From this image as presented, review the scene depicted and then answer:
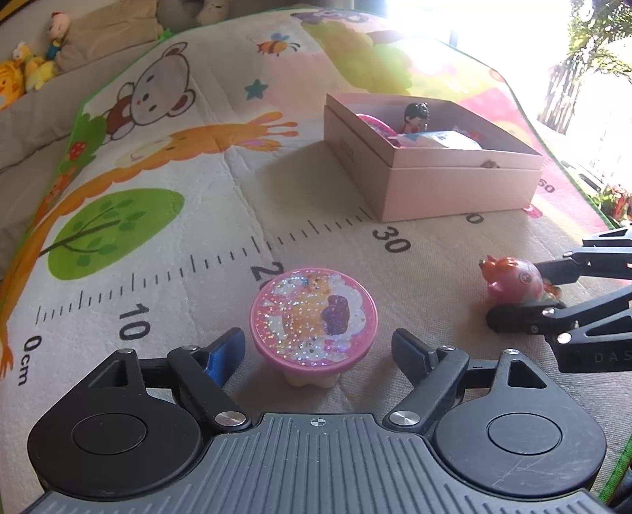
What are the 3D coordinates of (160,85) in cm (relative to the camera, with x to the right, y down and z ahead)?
(-35.5, -39.7, 51.1)

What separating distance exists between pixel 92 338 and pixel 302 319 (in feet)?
0.509

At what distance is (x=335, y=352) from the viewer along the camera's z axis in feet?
0.354

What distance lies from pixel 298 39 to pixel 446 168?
470 millimetres

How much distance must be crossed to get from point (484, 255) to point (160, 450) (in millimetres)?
254

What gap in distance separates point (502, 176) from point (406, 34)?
0.474 m

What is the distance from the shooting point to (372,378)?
150mm

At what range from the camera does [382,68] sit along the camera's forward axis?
473 mm

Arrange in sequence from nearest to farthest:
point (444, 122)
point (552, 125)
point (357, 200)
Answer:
point (357, 200)
point (444, 122)
point (552, 125)

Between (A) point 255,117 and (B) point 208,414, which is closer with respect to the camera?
(B) point 208,414

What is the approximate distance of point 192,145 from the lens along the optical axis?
38.6cm

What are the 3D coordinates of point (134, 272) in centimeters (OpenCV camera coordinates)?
(-14.5, 0.9, 20.2)

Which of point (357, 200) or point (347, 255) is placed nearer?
point (347, 255)

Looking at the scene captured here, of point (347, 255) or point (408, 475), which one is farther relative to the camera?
point (347, 255)

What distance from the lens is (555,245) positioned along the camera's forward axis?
23.9cm

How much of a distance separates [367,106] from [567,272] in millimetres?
319

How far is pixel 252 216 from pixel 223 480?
232 mm

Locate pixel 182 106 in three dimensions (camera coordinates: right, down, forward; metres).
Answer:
(-0.281, -0.322, 0.510)

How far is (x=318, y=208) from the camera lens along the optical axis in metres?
0.264

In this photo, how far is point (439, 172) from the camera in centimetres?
22.3

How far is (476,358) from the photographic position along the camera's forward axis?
0.511ft

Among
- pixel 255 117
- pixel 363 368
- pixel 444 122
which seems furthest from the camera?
pixel 255 117

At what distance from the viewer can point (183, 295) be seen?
18.8cm
